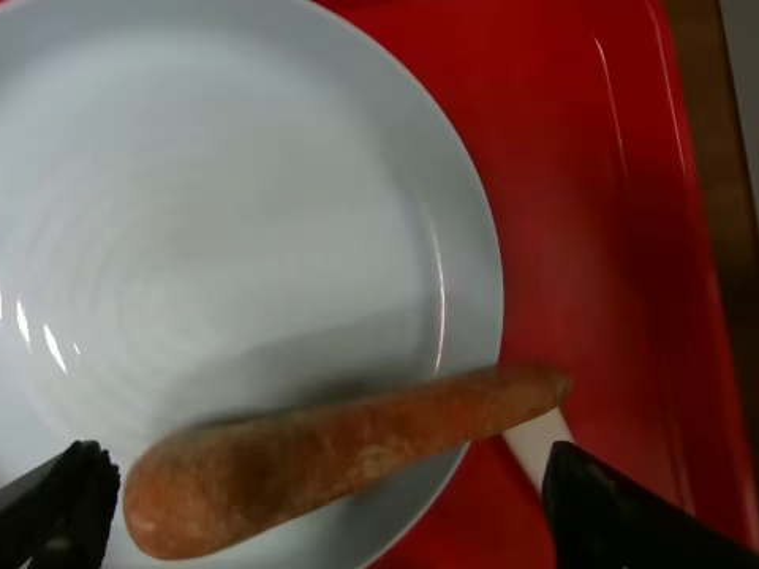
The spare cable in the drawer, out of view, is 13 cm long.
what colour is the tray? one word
Red
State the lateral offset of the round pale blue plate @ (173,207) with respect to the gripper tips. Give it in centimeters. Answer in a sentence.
It's 4.7 centimeters to the left.
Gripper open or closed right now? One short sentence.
The gripper is open.
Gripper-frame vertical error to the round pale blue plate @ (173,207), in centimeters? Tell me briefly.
A correction of 2.5 centimeters up.
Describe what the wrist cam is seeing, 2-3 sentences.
A carrot-shaped orange object lies across the lower edge of a round, pale plate. The plate sits on a glossy red tray, with a brown surface visible at the right. Dark gripper fingers show at the bottom left and bottom right corners.
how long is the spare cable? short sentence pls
The spare cable is 13 cm long.
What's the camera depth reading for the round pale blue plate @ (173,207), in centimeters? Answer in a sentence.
It's about 15.5 centimeters away.
